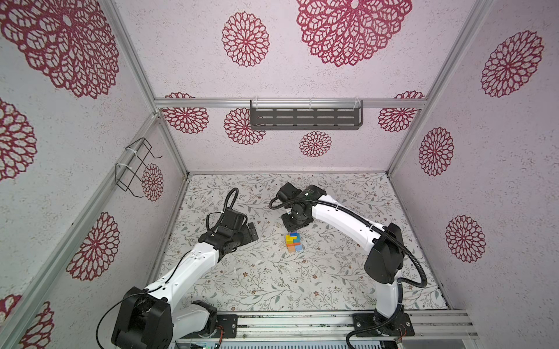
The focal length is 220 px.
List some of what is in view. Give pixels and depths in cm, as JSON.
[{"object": "yellow wooden cube", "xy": [288, 236], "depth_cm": 89.7}, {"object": "aluminium base rail", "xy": [447, 325], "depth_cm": 77.3}]
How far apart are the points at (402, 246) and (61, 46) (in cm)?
99.8
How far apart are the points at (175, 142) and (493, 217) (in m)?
1.328
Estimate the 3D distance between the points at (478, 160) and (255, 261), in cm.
89.0
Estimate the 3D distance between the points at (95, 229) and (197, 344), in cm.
50.6
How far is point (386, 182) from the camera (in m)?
1.204
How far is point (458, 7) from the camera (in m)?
0.722
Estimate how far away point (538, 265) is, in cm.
57.2
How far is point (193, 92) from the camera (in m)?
0.929
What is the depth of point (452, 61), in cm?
81.2
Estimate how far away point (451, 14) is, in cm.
73.3
